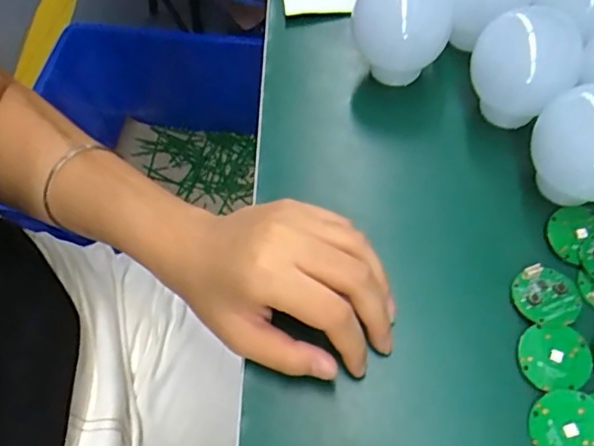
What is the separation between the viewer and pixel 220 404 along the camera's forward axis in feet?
1.415

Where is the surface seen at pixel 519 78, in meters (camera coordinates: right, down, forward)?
(0.125, -0.081, 0.285)

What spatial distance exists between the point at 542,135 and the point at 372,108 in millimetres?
114

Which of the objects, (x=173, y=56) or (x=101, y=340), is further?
(x=173, y=56)

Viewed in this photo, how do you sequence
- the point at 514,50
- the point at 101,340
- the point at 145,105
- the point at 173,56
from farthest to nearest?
the point at 145,105
the point at 173,56
the point at 101,340
the point at 514,50

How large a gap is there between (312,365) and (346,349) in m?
0.017

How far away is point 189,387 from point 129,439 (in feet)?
0.188

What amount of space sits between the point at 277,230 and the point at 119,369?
0.789 feet

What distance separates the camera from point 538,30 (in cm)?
29.1

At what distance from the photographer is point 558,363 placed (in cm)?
25.2

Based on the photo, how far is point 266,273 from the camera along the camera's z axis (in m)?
0.234

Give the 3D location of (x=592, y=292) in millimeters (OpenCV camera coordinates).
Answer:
(158, 37, 268)

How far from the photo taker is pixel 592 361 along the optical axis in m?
0.250

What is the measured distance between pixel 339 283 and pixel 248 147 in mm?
929

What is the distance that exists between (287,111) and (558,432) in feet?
0.798

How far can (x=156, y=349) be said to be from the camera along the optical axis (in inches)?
17.02

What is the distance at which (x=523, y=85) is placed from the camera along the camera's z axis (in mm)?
287

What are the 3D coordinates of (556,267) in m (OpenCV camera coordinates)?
(0.144, 0.025, 0.280)

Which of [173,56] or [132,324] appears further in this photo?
[173,56]

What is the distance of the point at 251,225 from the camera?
0.860ft

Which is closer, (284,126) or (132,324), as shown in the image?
(284,126)

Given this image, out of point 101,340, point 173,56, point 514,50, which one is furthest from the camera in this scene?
point 173,56

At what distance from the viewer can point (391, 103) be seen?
34.3 centimetres
